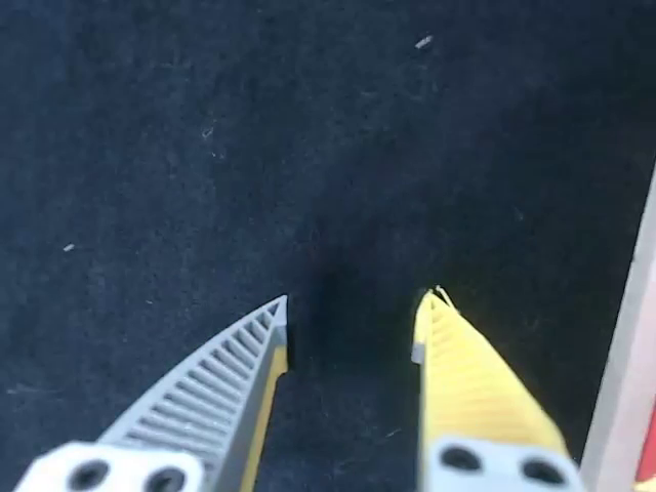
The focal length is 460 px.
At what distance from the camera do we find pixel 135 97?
5.28 inches

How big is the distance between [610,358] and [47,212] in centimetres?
16.8

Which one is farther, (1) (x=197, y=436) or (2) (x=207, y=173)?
(2) (x=207, y=173)

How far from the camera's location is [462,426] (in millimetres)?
83

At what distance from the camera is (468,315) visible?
0.133m

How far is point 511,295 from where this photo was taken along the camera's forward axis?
5.17 inches

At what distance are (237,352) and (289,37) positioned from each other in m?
0.085

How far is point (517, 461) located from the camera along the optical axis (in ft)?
0.240

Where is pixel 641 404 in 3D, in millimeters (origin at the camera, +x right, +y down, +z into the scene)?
(89, 45, 127)

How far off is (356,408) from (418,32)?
108 mm

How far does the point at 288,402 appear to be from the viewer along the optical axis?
5.52 inches

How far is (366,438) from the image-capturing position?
13.9cm

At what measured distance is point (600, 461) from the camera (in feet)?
0.426

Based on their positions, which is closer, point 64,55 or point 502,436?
point 502,436

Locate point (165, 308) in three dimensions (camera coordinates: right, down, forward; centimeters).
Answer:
(-4.6, 2.0, 14.1)

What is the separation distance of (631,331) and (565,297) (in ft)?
0.060

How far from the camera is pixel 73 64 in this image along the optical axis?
0.135m

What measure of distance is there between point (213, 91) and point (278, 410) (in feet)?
0.313

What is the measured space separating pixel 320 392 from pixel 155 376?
0.051 m

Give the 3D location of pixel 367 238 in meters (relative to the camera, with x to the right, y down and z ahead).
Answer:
(0.014, 0.000, 0.133)
